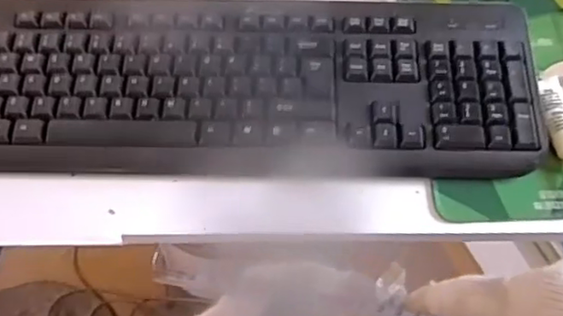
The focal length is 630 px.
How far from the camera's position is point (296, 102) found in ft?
1.539

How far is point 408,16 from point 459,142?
11.8cm

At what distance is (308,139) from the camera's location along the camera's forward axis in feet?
1.499

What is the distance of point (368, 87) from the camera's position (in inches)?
18.90

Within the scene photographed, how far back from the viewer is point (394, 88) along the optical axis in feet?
1.573

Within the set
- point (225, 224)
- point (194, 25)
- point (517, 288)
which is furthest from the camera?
point (194, 25)

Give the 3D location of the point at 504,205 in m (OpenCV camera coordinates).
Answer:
(0.162, 0.034, 0.452)

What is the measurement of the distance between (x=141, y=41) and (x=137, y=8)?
0.117ft

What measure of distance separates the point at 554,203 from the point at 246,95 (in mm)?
240

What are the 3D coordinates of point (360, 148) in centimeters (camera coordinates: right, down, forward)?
(5.7, -0.7, 45.4)

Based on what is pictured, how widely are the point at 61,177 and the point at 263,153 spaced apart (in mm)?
149

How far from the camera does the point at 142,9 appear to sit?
514 millimetres

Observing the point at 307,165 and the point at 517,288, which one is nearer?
the point at 517,288

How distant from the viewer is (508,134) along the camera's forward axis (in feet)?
1.507

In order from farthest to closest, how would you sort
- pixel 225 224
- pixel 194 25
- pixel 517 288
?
pixel 194 25 → pixel 225 224 → pixel 517 288

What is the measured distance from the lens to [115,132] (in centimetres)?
46.4

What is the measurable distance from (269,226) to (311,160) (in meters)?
0.057

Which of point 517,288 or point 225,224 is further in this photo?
point 225,224

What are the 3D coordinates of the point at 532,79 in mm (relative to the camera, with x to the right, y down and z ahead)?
(194, -61, 484)

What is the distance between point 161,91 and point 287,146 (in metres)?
0.104

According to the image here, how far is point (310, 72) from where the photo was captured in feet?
1.590

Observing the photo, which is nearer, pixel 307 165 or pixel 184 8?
pixel 307 165

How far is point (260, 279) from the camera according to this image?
1.132 feet
